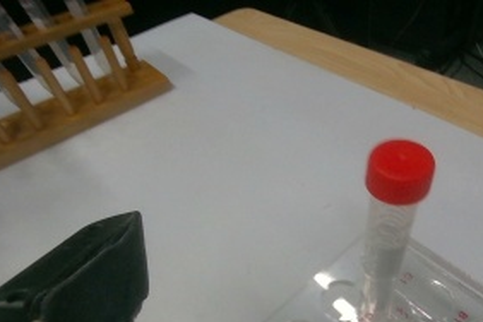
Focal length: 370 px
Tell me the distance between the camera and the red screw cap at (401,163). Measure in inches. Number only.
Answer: 4
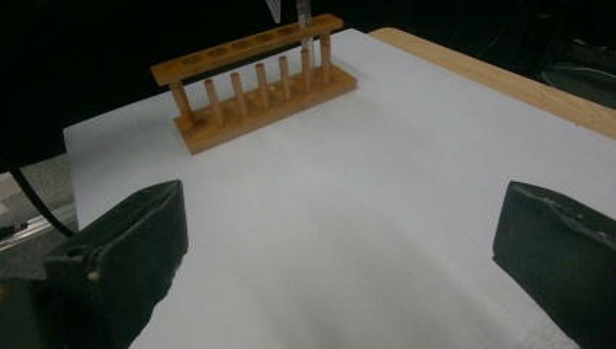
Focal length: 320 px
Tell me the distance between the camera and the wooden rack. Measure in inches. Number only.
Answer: 15
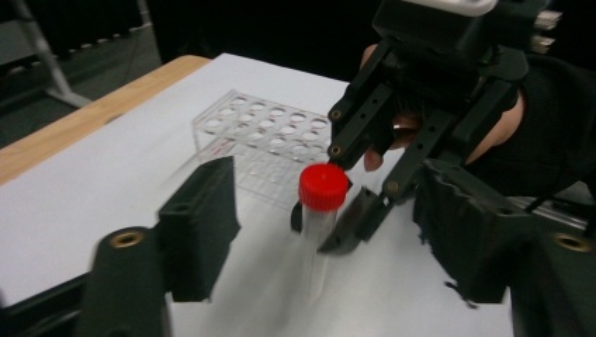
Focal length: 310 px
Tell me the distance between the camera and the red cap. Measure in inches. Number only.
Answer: 5
